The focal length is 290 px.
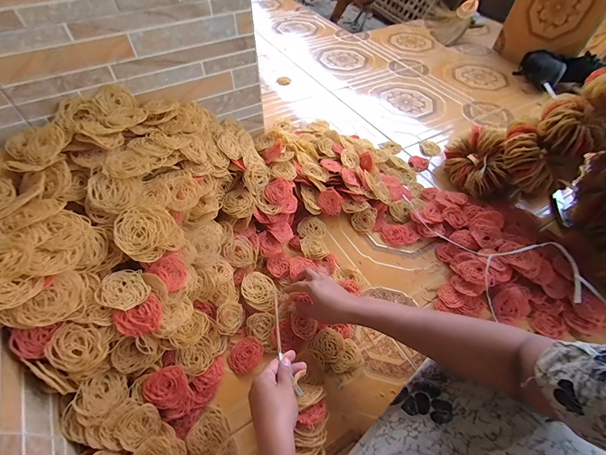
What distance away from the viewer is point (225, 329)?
0.518 metres

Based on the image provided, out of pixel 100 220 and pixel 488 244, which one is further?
pixel 488 244

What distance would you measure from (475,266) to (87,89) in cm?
77.0

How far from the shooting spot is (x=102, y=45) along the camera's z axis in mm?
451

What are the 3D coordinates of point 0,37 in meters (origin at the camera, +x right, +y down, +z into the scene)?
(-0.401, -0.251, 0.388)

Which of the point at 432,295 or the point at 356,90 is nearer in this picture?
the point at 432,295

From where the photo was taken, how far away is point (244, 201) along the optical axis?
58.8 centimetres

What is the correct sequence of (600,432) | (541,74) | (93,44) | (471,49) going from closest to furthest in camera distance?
1. (600,432)
2. (93,44)
3. (541,74)
4. (471,49)

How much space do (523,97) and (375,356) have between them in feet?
3.774

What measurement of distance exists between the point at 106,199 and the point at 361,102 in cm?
90.3

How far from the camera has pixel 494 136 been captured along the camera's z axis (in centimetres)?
72.0

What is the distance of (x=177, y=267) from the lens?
0.453 m

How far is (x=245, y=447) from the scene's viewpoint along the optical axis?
44.4 centimetres

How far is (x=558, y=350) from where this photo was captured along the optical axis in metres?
0.307

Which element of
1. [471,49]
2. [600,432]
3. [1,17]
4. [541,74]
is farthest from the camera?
[471,49]

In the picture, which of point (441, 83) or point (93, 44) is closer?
point (93, 44)

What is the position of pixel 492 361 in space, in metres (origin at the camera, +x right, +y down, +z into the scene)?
(0.238, 0.169, 0.368)

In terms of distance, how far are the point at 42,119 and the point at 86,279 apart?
0.290 meters

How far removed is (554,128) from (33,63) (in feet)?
3.064

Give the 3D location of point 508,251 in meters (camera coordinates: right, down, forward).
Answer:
(0.420, 0.048, 0.596)

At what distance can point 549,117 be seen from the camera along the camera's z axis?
0.619m

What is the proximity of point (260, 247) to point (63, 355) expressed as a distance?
13.51 inches

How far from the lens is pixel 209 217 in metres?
0.538
